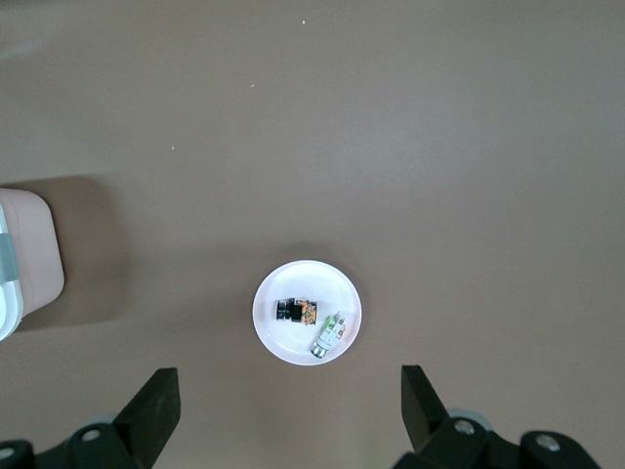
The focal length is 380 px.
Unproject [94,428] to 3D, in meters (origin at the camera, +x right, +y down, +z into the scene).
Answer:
(-0.062, 0.054, 0.105)

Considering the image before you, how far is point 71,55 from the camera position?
2.011ft

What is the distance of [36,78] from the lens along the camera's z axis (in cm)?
61.9

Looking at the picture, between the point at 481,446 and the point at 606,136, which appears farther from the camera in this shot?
the point at 606,136

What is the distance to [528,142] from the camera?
2.015ft

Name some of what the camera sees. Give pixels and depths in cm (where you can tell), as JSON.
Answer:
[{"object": "orange switch", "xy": [295, 311], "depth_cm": 63.4}, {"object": "white box", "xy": [24, 265], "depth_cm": 55.0}, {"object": "small green-and-clear component", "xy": [331, 335]}, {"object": "small pale pink plate", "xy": [284, 342], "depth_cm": 65.9}]

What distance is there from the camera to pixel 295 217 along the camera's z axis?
0.64 m

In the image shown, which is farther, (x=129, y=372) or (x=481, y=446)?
(x=129, y=372)

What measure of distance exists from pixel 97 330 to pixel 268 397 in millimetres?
328

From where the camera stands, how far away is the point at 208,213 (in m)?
0.64

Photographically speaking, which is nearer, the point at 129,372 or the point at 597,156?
the point at 597,156

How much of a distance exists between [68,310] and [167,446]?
306 millimetres

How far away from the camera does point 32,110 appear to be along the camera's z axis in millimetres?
625

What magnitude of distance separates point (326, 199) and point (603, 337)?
53.7cm

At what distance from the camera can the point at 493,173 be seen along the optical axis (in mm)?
622

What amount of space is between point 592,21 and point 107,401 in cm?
103.9

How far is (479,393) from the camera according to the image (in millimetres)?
668

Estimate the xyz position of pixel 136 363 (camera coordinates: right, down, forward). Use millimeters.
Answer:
(-321, 230, 675)
